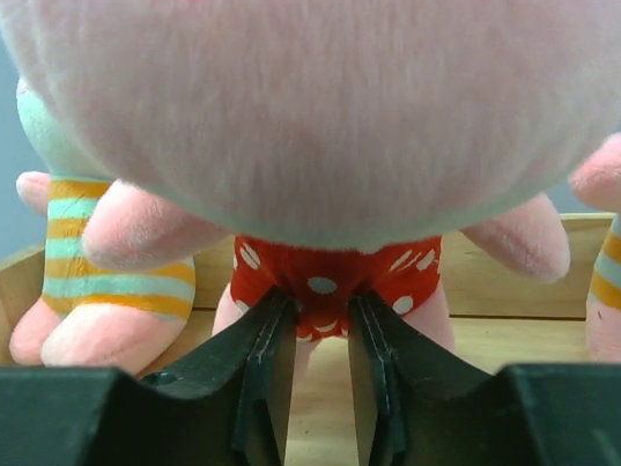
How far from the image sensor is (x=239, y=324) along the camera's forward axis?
0.105 m

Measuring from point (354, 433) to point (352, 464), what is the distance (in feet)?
0.046

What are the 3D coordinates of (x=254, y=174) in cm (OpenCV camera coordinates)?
(-0.8, -0.8, 6.3)

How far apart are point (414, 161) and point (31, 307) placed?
0.806ft

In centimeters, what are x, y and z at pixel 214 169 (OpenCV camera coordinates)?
(-1.3, -0.9, 6.4)

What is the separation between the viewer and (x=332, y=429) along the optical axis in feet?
0.573

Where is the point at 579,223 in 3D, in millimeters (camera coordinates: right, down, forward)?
(127, -4, 210)

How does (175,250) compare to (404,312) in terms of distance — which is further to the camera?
(404,312)

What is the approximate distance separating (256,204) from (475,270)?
0.615ft

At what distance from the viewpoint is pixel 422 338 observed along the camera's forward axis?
0.095 metres

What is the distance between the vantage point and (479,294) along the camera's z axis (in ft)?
0.758

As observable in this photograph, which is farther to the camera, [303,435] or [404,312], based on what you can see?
[303,435]

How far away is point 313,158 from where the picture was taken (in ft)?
0.200

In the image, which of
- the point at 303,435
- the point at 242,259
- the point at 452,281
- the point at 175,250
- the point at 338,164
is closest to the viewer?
the point at 338,164

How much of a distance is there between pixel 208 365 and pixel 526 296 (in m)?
0.192

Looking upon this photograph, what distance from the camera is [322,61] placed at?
5.6cm

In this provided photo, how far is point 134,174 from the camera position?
0.068 meters

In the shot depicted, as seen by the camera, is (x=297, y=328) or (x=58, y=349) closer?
(x=297, y=328)

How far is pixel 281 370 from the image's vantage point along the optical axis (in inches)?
4.54

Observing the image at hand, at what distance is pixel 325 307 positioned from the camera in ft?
0.430

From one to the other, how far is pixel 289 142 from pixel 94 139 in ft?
0.093

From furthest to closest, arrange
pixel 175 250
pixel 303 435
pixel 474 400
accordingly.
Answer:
pixel 303 435 → pixel 175 250 → pixel 474 400
